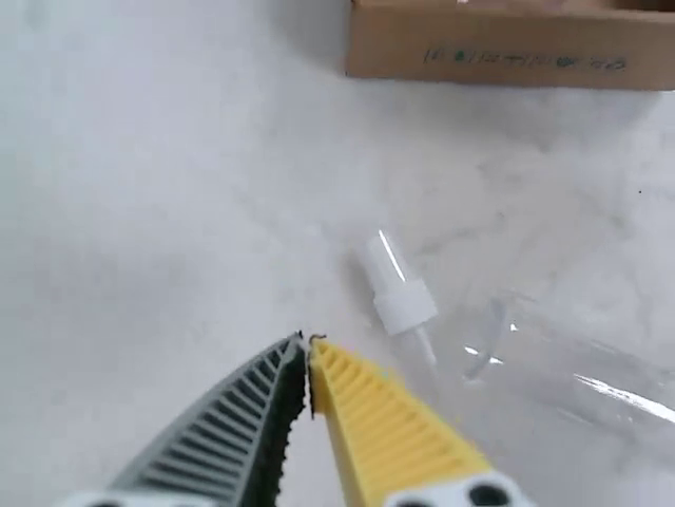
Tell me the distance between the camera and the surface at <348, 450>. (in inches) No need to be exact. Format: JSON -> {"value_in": 4}
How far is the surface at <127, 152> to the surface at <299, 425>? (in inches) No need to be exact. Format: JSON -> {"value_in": 6}
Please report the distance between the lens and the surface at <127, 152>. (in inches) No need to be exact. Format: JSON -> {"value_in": 9}
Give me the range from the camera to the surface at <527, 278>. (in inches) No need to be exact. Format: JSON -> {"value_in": 9}
